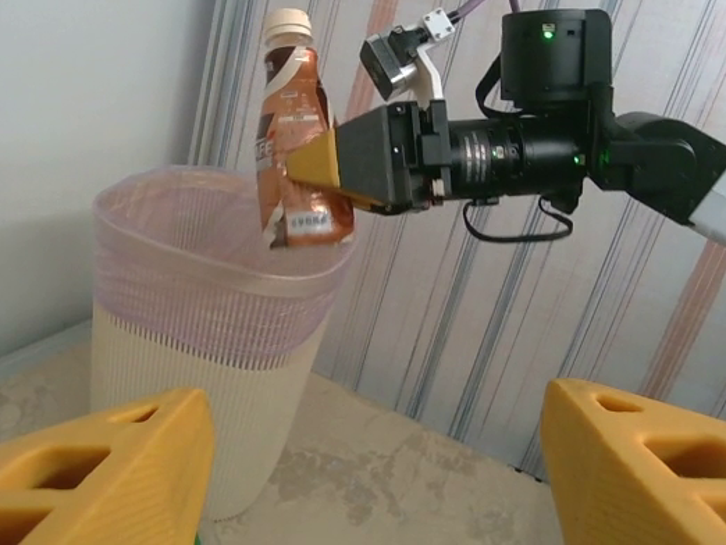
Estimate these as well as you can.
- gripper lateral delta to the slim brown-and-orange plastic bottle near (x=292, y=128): 2 inches to the left.
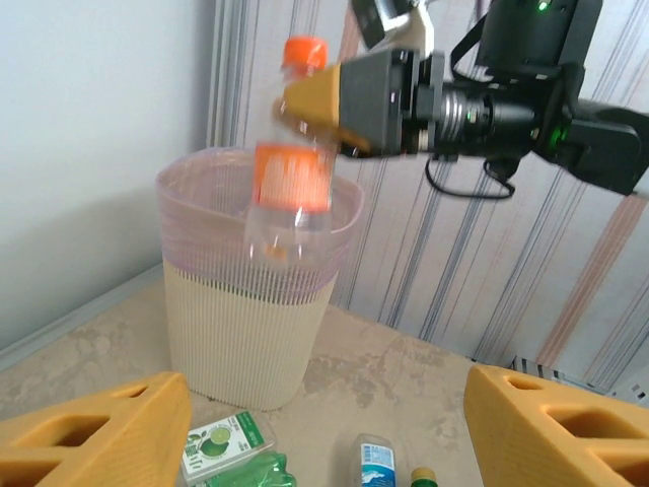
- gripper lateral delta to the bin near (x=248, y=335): 4 inches to the left.
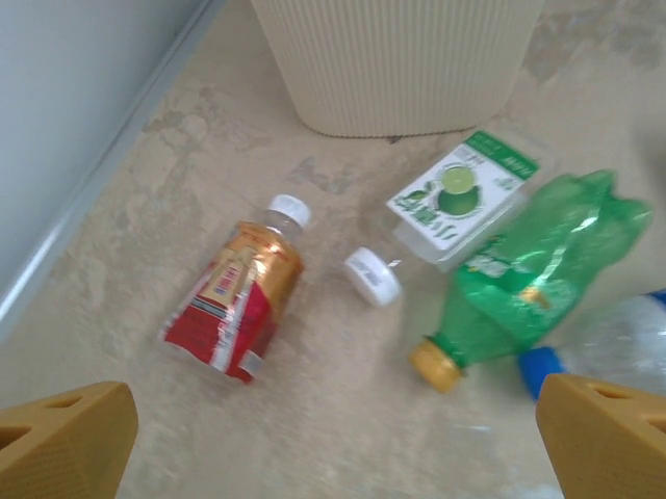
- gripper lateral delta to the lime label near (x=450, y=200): 3 inches to the right.
